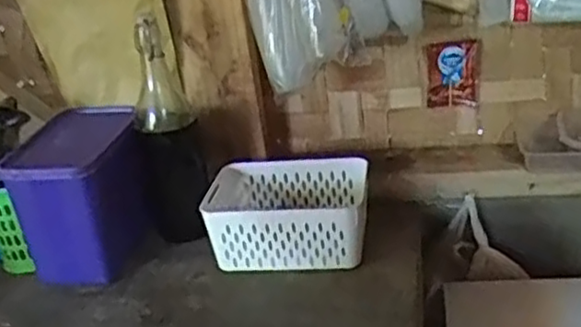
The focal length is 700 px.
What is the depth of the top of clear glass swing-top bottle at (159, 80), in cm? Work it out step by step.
Endpoints: (138, 16), (183, 128)
Actual span: about 16.3 cm
Span in the image = sqrt((183 - 138)^2 + (128 - 16)^2) = 121 px
Depth = focal length * actual span / span in the image = 700 * 16.3 / 121 = 94.3 cm
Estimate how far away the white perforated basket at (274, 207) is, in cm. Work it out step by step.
Endpoints: (200, 214), (367, 210)
Actual span: about 22.3 cm
Span in the image = sqrt((367 - 200)^2 + (214 - 210)^2) = 167 px
Depth = focal length * actual span / span in the image = 700 * 22.3 / 167 = 93.5 cm
